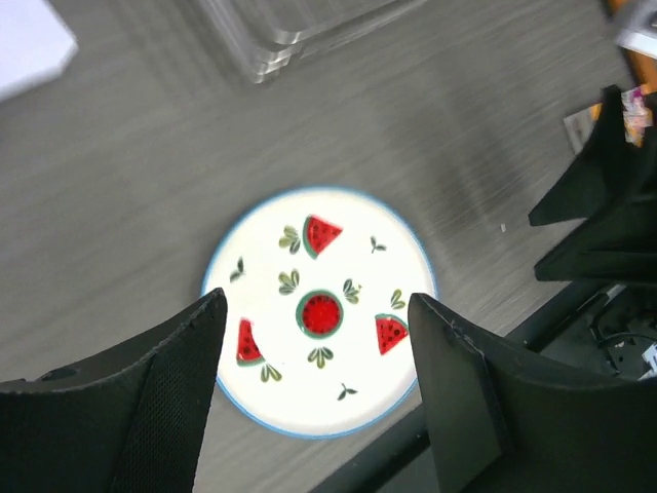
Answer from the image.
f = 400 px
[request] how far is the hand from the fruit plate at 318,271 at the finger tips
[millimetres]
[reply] 197
